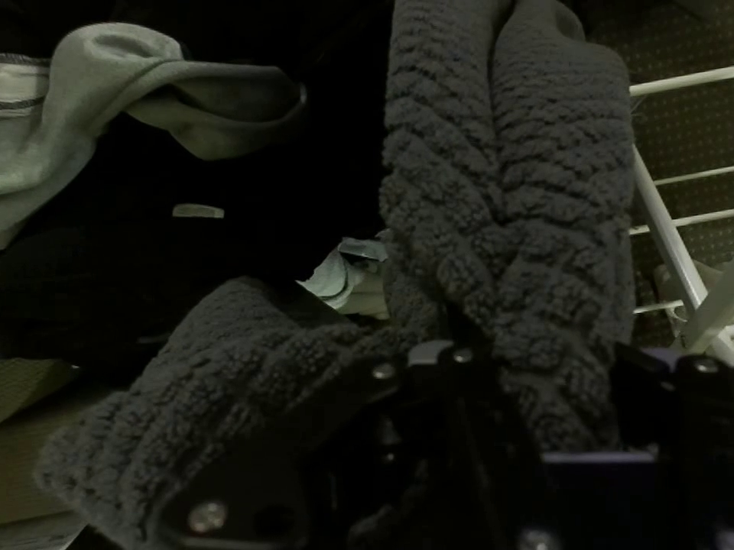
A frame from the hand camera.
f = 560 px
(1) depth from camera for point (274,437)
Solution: Roughly 10.1 centimeters.
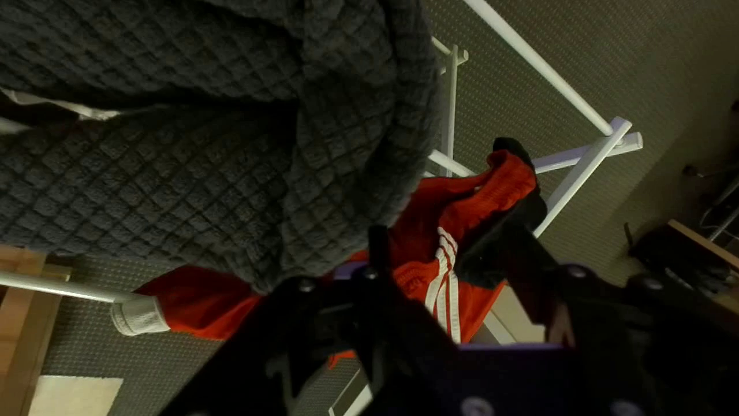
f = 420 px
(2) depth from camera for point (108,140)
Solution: Roughly 25.1 centimeters.
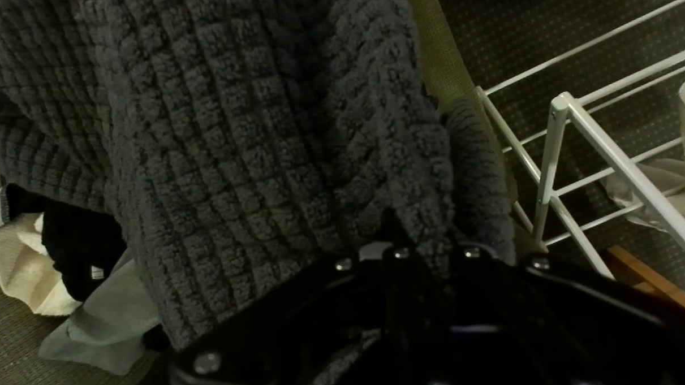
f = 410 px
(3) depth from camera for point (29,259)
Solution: Roughly 44.9 centimeters.
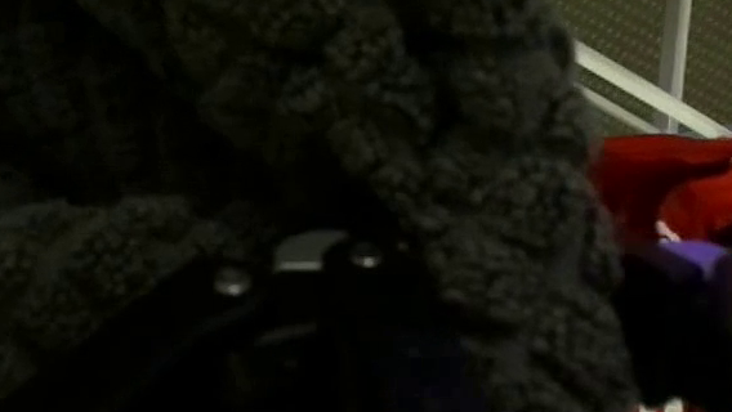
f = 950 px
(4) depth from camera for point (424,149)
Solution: Roughly 14.9 centimeters.
